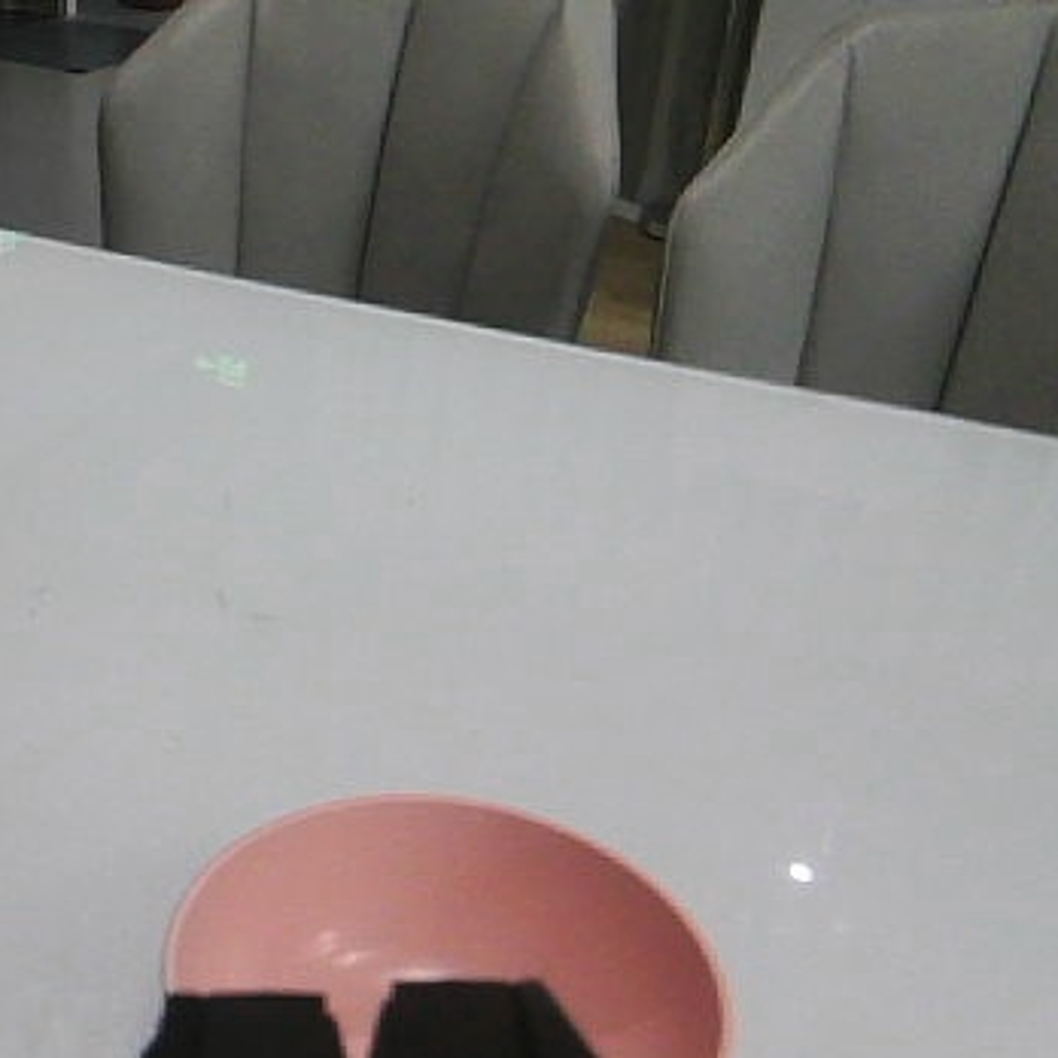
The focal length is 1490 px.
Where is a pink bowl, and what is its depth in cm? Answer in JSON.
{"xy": [348, 898], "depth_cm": 40.8}
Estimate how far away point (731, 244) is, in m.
1.189
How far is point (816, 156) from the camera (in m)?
1.193
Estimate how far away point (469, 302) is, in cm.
135.3
